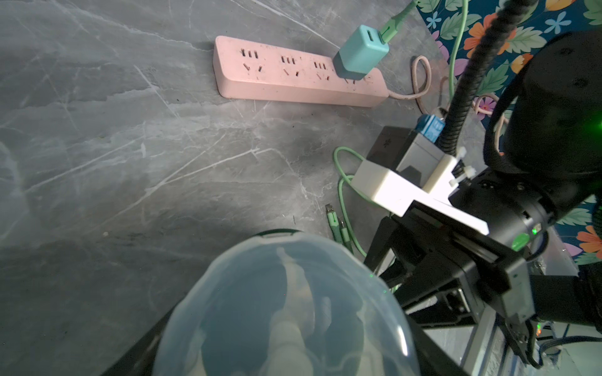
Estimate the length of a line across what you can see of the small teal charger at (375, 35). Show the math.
Actual span ≈ 3.7 cm
Edges: (362, 24), (389, 48)
Span in the image = √((389 − 362)² + (48 − 24)²) = 36 px
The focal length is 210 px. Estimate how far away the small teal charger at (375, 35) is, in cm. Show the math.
Depth = focal length × actual span ÷ span in the image = 210 × 3.7 ÷ 36 = 21.6 cm
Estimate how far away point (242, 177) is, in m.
0.193
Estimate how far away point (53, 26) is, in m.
0.157
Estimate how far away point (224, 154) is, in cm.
19.1
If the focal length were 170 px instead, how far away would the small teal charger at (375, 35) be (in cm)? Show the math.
Depth = focal length × actual span ÷ span in the image = 170 × 3.7 ÷ 36 = 17.5 cm
